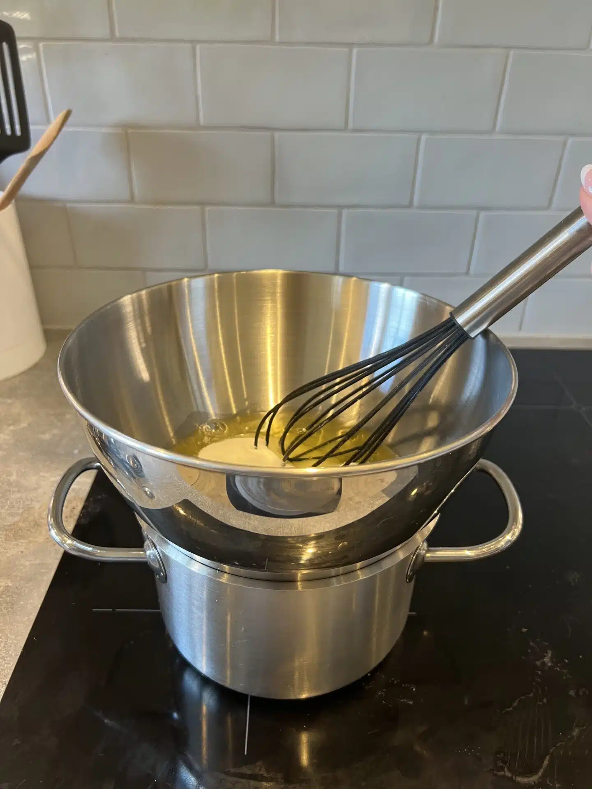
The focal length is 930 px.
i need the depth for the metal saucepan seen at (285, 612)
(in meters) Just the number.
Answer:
0.513
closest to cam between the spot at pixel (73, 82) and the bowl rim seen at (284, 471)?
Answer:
bowl rim seen at (284, 471)
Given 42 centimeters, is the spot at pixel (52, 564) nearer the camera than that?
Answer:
no
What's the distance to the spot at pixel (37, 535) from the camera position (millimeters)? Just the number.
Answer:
638
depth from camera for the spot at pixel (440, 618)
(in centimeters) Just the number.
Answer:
60.1
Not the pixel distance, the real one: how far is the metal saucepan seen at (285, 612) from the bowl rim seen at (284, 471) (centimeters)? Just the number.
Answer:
11.8
